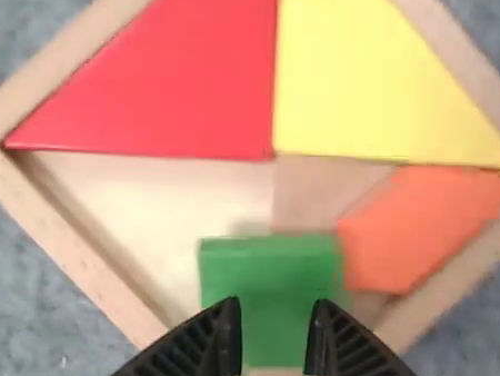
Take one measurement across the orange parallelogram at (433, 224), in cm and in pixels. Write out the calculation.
Real span ~ 3.0 cm
Opposite edges: (392, 174), (456, 252)
Apparent span = sqrt((456 - 392)**2 + (252 - 174)**2) = 101 px
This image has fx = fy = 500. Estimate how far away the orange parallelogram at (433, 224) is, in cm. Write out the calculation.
Distance from the camera = focal length * real span / apparent span = 500 * 3.0 / 101 = 14.9 cm
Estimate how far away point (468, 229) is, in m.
0.150
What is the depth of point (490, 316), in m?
0.158
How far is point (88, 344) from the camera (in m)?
0.152
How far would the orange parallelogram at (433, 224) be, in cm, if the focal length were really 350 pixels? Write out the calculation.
Distance from the camera = focal length * real span / apparent span = 350 * 3.0 / 101 = 10.4 cm
